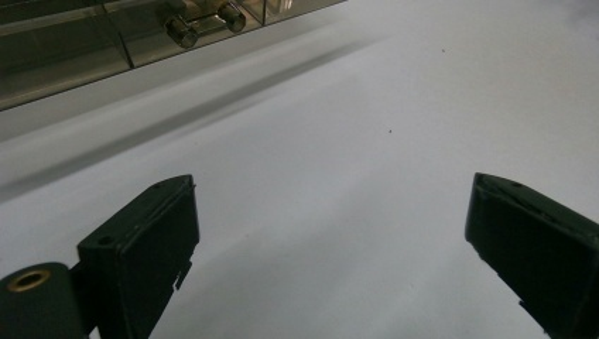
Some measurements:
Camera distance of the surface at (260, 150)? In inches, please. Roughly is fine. About 6 inches.
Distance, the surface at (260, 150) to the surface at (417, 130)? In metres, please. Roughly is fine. About 0.09 metres.
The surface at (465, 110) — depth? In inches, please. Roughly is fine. About 8 inches.
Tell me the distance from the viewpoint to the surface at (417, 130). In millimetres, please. About 184 millimetres.
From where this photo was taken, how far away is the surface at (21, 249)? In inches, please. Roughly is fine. About 5 inches.
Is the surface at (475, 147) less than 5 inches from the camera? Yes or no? No.
